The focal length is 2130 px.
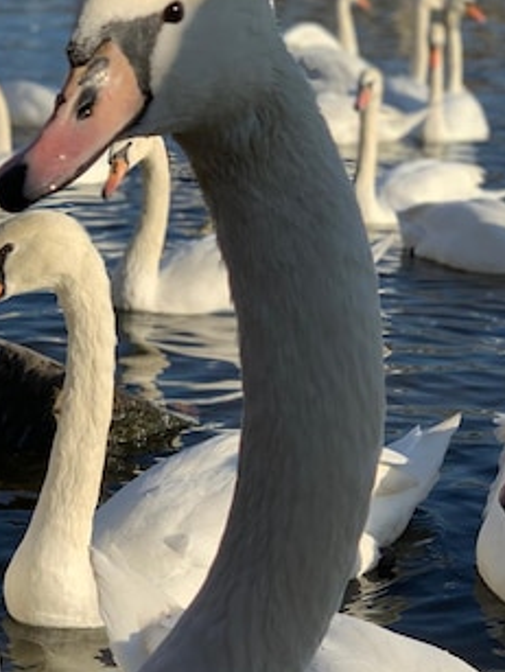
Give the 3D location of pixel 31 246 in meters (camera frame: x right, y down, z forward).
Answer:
(-0.69, -0.28, 6.63)

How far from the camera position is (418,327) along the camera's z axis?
456 inches

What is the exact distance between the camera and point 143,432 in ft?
28.5

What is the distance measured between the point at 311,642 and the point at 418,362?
783cm

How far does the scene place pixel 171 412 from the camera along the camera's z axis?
357 inches

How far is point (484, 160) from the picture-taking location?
18.5 m

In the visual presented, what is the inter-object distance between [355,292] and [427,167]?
12.6 meters

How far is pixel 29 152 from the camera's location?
2.44 metres

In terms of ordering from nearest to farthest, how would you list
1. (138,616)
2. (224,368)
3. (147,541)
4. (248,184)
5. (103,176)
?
(248,184), (138,616), (147,541), (224,368), (103,176)

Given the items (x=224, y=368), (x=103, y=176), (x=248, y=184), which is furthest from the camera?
(x=103, y=176)

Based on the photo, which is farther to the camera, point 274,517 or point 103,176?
point 103,176

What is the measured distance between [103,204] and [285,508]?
41.4 ft

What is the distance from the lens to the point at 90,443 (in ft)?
22.1

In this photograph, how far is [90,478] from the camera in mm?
6721

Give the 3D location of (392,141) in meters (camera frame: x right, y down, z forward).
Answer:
(1.27, -1.76, 19.55)

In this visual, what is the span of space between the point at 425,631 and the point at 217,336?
4392 millimetres

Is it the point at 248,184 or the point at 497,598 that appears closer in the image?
the point at 248,184

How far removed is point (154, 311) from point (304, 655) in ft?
27.9

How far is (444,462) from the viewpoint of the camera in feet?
29.0

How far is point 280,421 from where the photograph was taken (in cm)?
279

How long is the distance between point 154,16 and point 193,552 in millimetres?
3894

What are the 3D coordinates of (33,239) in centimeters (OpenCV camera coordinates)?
(-68, -30, 662)

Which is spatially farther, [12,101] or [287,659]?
[12,101]
